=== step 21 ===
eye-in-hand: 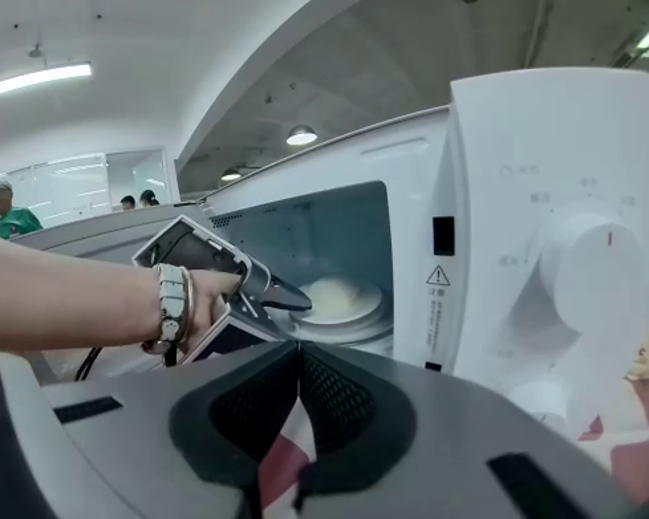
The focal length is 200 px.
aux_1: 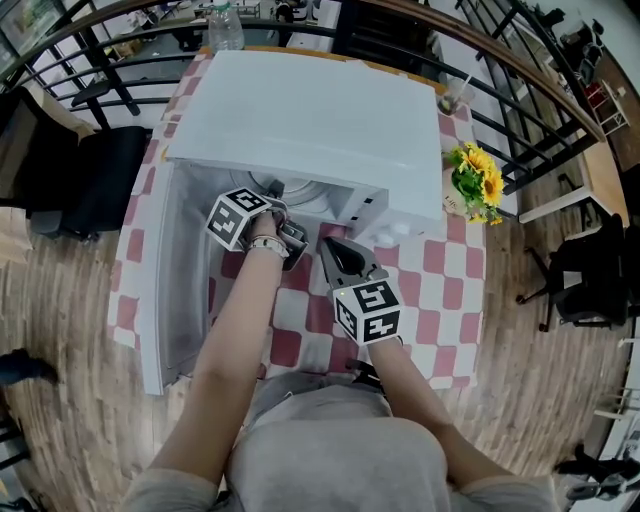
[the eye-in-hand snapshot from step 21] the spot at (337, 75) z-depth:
2.567 meters
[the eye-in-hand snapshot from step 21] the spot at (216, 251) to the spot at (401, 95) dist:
4.836 meters
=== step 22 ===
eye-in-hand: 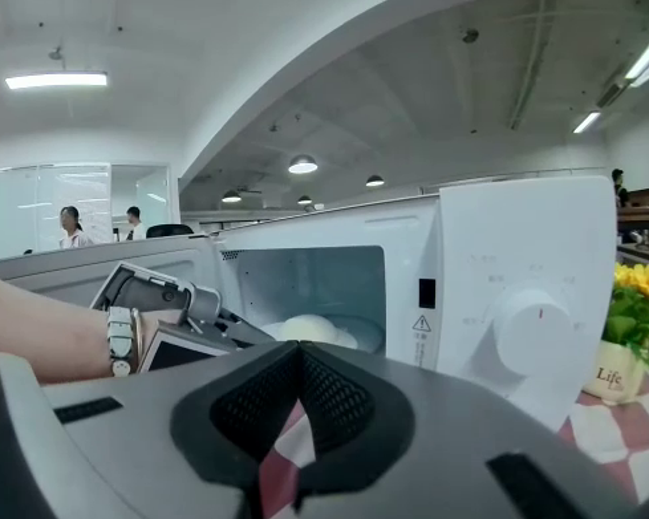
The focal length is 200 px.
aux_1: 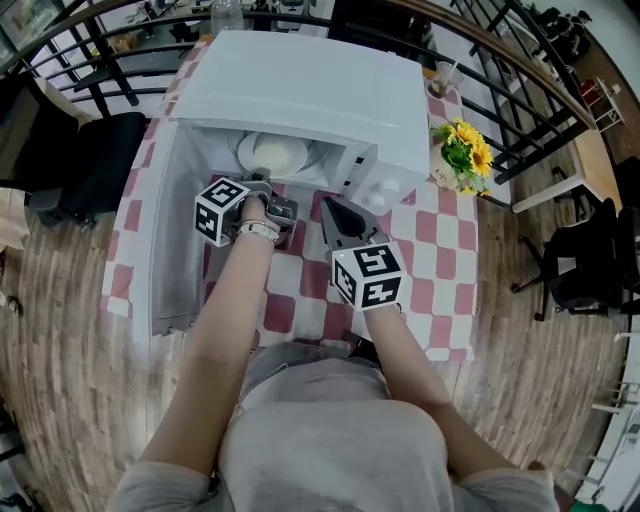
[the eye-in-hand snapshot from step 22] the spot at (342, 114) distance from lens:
3.140 meters
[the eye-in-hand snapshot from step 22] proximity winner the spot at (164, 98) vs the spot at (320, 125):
the spot at (164, 98)
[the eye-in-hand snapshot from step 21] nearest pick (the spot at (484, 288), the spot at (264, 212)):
the spot at (484, 288)
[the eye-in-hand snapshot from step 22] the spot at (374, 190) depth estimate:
5.533 meters
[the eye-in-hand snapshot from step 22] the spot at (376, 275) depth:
0.433 meters
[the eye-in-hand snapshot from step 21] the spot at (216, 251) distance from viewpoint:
0.169 meters
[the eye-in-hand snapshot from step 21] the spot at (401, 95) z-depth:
3.262 meters
